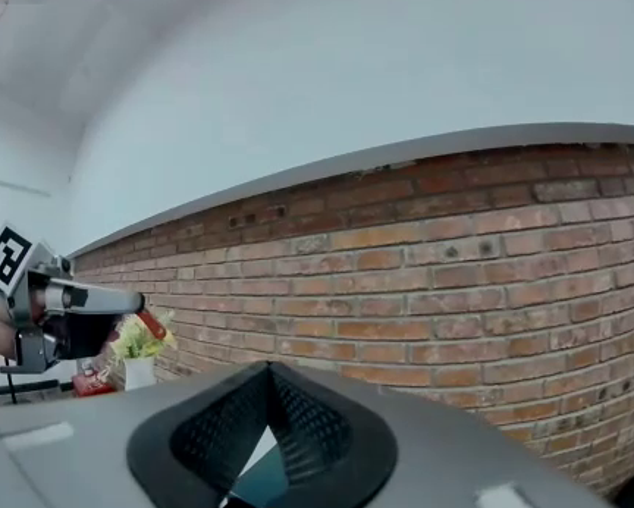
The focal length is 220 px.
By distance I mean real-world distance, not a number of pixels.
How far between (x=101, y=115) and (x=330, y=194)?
246.2 centimetres

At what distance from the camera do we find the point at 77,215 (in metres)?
1.188

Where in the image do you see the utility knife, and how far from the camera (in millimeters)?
[151,325], 201 millimeters

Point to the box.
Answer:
(261,477)

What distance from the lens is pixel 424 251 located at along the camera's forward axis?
536mm

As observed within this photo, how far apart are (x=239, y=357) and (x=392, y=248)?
0.581 meters

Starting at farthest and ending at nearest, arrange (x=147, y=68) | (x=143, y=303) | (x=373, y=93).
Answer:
1. (x=147, y=68)
2. (x=373, y=93)
3. (x=143, y=303)

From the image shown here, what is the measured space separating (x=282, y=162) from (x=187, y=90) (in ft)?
2.396

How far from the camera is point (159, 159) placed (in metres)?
0.745

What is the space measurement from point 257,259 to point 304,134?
0.397 m

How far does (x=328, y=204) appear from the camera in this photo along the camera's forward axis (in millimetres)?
631

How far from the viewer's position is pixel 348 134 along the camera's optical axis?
480 millimetres

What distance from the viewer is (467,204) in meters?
0.510

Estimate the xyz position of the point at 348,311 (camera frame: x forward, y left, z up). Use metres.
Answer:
(0.579, -0.085, -0.152)

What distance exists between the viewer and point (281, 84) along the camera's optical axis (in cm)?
56.3

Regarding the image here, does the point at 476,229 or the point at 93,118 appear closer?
the point at 476,229

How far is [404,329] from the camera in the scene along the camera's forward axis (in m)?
0.528

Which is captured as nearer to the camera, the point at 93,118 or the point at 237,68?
the point at 237,68

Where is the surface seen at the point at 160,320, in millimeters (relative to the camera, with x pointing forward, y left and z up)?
(445, 379, -169)
